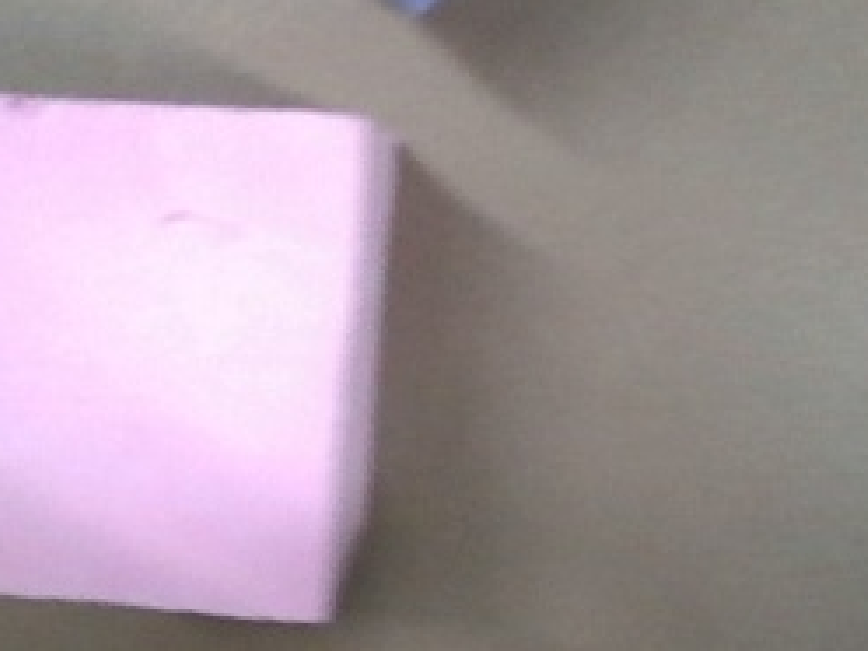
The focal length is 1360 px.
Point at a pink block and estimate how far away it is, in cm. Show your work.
Location: (124, 295)
Endpoints: (100, 600), (133, 105)
Span in pixels = √((133 - 100)² + (600 - 105)²) = 496 px
Actual span ≈ 6.1 cm
Distance = focal length · actual span / span in pixels = 1360 · 6.1 / 496 = 16.7 cm
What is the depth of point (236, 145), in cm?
15.9
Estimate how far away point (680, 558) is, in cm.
23.0
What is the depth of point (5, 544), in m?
0.172
